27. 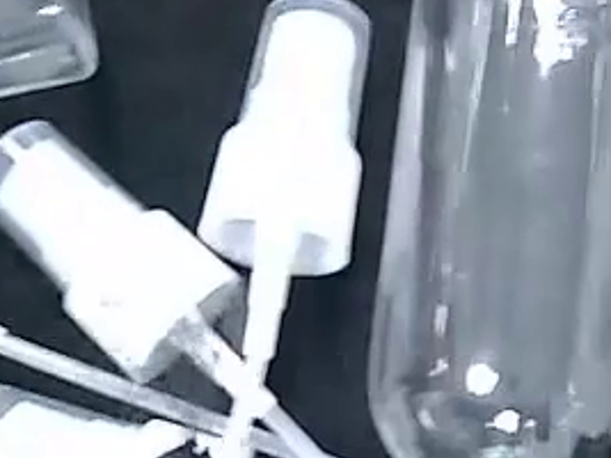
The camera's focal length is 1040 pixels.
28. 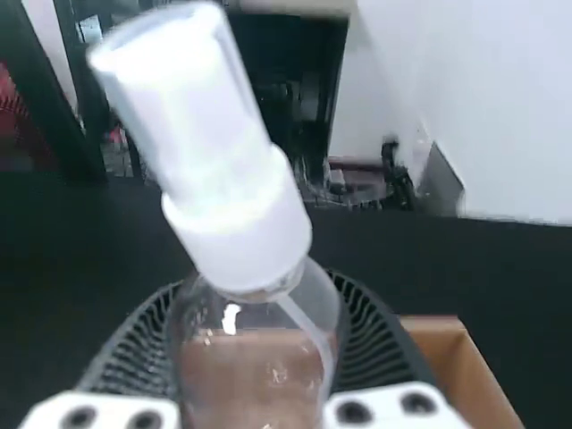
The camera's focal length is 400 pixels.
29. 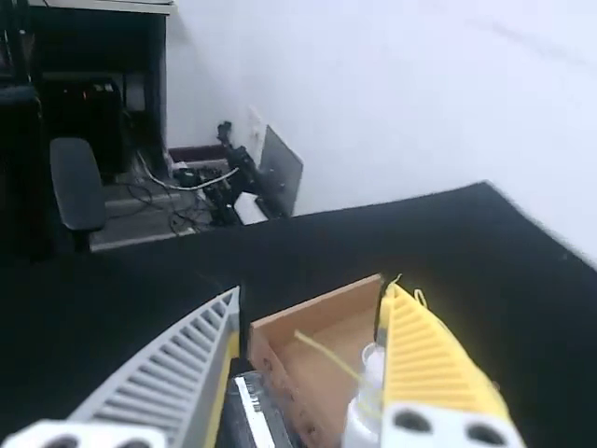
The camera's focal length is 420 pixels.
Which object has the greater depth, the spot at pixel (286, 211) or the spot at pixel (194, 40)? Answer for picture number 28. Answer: The spot at pixel (286, 211).
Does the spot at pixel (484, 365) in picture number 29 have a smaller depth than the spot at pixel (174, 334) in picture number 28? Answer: No.
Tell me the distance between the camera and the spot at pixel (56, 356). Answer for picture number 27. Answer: 18.2 centimetres.
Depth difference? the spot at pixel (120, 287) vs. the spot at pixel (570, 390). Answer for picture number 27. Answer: 2.9 centimetres.
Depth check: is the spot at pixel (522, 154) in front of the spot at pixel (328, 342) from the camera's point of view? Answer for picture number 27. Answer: Yes.
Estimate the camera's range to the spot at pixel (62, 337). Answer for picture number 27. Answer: 18.9 centimetres.
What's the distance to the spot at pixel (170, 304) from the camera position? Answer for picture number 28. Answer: 10.5 centimetres.
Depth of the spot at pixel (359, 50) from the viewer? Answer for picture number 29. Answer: 101.1 centimetres.
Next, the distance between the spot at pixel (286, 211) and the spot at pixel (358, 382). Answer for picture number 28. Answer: 4.1 centimetres.
